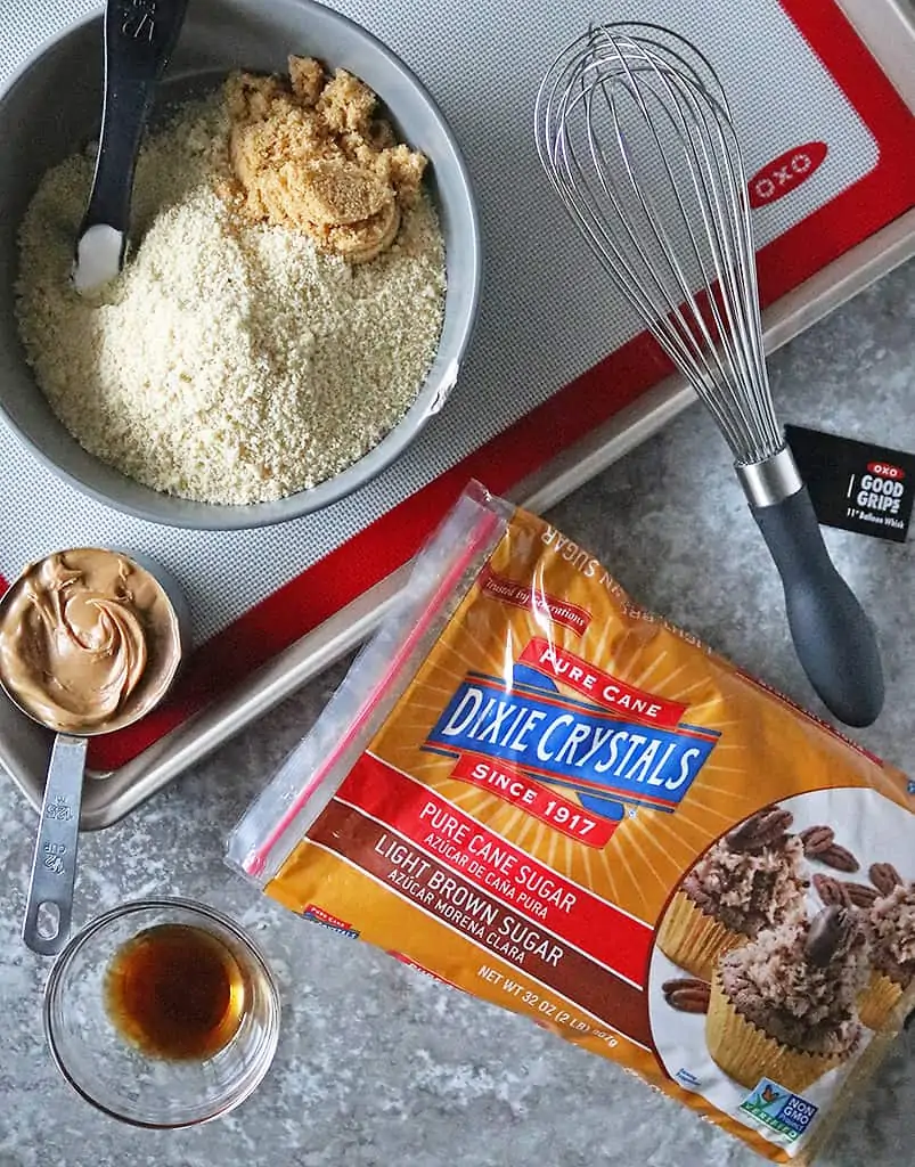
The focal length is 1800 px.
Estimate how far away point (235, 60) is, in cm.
65.1
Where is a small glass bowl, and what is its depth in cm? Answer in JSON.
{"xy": [127, 1062], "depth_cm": 70.5}
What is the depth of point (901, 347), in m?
0.72
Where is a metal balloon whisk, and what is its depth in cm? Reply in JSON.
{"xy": [699, 293], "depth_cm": 69.4}
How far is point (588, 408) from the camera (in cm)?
69.3
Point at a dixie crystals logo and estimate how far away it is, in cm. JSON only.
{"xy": [576, 732], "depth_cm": 66.8}
